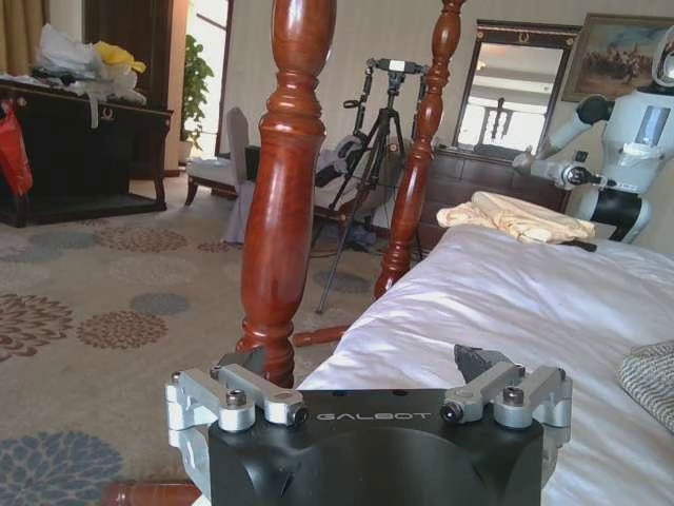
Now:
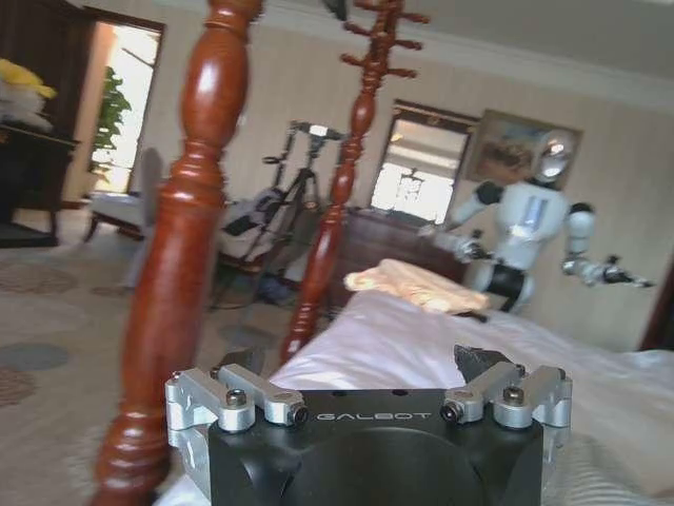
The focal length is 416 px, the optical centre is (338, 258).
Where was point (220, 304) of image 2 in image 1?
[313, 253]
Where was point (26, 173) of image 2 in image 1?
[132, 146]
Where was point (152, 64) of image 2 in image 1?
[225, 27]
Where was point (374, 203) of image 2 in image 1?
[460, 140]
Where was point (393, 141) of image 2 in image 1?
[477, 71]
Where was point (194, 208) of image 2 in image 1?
[294, 138]
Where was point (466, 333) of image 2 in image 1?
[572, 261]
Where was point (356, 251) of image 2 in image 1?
[443, 192]
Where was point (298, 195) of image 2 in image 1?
[380, 138]
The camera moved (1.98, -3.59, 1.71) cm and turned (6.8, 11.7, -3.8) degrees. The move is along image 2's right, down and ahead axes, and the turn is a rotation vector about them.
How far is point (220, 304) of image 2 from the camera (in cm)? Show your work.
Same point in image 1: (313, 253)
Lens distortion: small
Corrected for the turn = (313, 253) rotated by (-6.8, -11.7, 3.8) degrees = (224, 299)
Shift in y = 299 - 304 = -5 px, too small to triangulate
Depth by eye ≈ 284.9 cm
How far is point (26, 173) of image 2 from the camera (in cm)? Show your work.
Same point in image 1: (132, 146)
Lens distortion: small
Corrected for the turn = (132, 146) rotated by (-6.8, -11.7, 3.8) degrees = (28, 169)
Shift in y = 169 - 173 = -4 px, too small to triangulate
Depth by eye ≈ 300.9 cm
